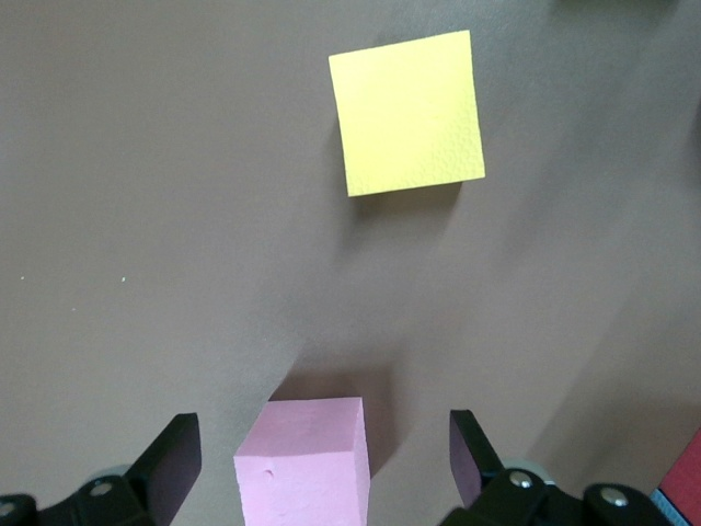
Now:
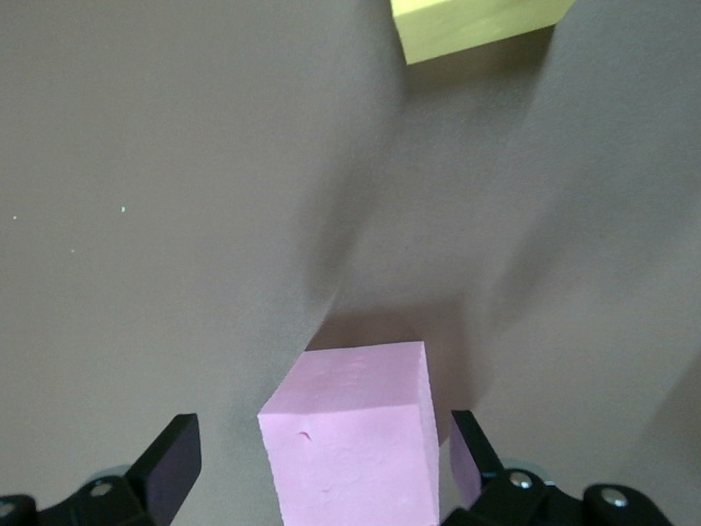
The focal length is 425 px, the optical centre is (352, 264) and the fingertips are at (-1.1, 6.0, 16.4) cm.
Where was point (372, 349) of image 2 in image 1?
[322, 402]
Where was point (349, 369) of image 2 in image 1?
[304, 420]
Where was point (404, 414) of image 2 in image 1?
[343, 458]
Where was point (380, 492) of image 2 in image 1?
[323, 516]
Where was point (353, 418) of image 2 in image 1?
[305, 460]
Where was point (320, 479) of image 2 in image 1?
[278, 506]
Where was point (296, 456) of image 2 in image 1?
[261, 488]
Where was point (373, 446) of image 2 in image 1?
[319, 482]
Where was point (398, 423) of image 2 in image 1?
[338, 464]
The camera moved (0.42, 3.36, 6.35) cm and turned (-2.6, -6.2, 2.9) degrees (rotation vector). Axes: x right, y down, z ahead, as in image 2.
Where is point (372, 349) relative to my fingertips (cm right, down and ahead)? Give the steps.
Match in image 1: (322, 402)
Lens distortion: small
With the camera's turn undone = (322, 402) rotated by (2.6, 6.2, -2.9) degrees = (375, 381)
Shift in y = 381 - 349 = 32 px
Pixels from centre = 381 - 264 = 117 px
Depth = (focal length * move down - pixels from centre * move ahead) / shift = (425 * 3.36 - 117 * 6.35) / 32 = (1428 - 742.95) / 32 = 685.05 / 32 = 21.4 cm
Right of the camera = (x - centre x) * depth / focal length = (372 - 352) * 21.4 / 425 = 1.0 cm
Down from the camera = (y - centre y) * depth / focal length = (349 - 264) * 21.4 / 425 = 4.3 cm
From the fingertips = (right, down, depth) - fingertips = (1.0, 4.3, 21.4) - (-1.1, 6.0, 16.4) = (2.1, -1.7, 5.0) cm
Between the fingers? no
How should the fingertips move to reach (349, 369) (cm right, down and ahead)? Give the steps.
Match in image 1: (304, 420)
Lens distortion: small
With the camera's turn undone = (304, 420) rotated by (2.6, 6.2, -2.9) degrees = (358, 399)
Shift in y = 399 - 369 = 30 px
Pixels from centre = 399 - 264 = 135 px
Depth = (focal length * move down - pixels from centre * move ahead) / shift = (425 * 3.36 - 135 * 6.35) / 30 = (1428 - 857.25) / 30 = 570.75 / 30 = 19.0 cm
Right of the camera = (x - centre x) * depth / focal length = (349 - 352) * 19.0 / 425 = -0.1 cm
Down from the camera = (y - centre y) * depth / focal length = (369 - 264) * 19.0 / 425 = 4.7 cm
From the fingertips = (right, down, depth) - fingertips = (-0.1, 4.7, 19.0) - (-1.1, 6.0, 16.4) = (1.0, -1.3, 2.6) cm
Between the fingers? no
